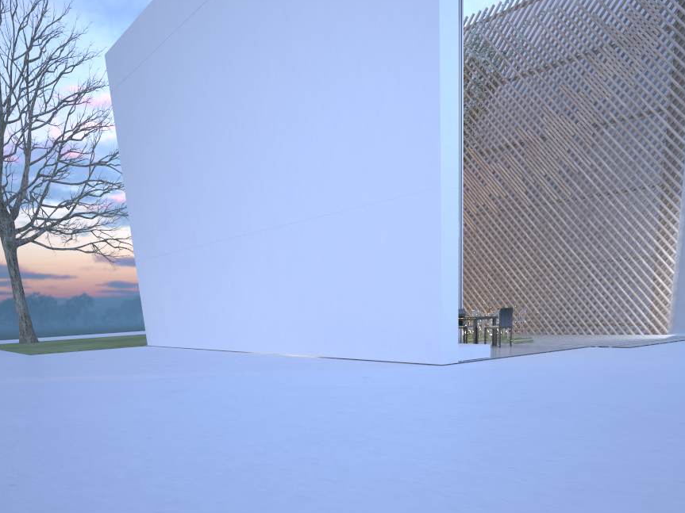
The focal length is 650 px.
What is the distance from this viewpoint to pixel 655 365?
16.2 ft

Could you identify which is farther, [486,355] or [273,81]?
[273,81]

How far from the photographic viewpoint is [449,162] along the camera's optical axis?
586 cm

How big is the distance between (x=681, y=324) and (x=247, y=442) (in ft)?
26.2

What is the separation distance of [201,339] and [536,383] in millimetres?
6648

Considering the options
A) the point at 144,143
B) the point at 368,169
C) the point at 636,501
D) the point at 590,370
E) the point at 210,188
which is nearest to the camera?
the point at 636,501

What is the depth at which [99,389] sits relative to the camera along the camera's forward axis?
17.1ft

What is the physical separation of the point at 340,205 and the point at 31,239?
39.4 ft

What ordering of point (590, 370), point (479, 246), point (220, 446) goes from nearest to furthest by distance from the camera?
point (220, 446) → point (590, 370) → point (479, 246)

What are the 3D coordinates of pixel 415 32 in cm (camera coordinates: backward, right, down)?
(-609, 57, -159)

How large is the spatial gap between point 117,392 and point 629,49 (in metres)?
7.09

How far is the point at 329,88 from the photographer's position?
7.09 metres

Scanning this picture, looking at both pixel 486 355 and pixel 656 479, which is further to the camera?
pixel 486 355

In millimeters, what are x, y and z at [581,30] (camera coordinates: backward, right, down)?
(-9384, 2866, -2499)

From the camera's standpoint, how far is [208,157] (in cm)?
935

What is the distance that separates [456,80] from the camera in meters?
5.94

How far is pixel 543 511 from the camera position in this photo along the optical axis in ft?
5.31

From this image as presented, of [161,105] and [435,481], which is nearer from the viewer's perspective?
[435,481]

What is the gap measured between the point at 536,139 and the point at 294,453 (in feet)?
26.4

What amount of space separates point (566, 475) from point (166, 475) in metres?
1.37

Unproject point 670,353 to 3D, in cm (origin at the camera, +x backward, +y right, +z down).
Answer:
(-580, 288, 78)

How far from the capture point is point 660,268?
327 inches

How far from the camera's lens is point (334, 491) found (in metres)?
1.92
